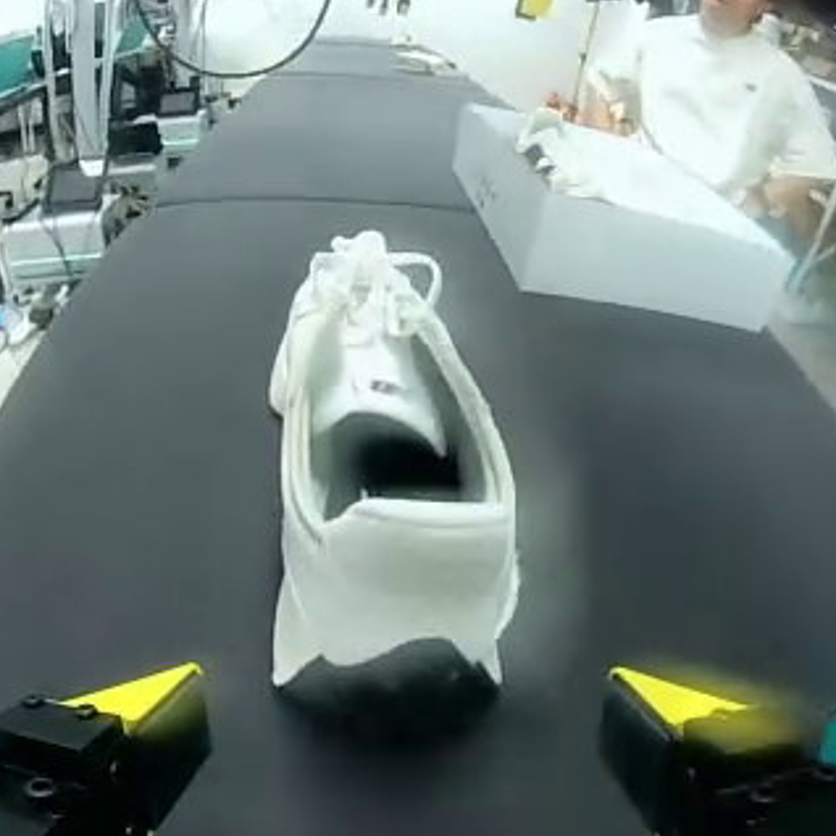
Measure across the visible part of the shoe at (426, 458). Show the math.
Real span ≈ 7.9 cm
Edge pixels: (283, 460), (506, 458)
Span in pixels = √((506 - 283)² + (460 - 458)²) = 223 px
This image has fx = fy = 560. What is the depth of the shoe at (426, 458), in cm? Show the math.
Depth = focal length · real span / span in pixels = 560 · 7.9 / 223 = 19.8 cm
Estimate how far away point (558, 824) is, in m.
0.185
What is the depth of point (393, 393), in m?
0.219
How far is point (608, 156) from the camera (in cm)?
63.2
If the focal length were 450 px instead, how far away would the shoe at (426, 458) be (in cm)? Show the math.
Depth = focal length · real span / span in pixels = 450 · 7.9 / 223 = 15.9 cm
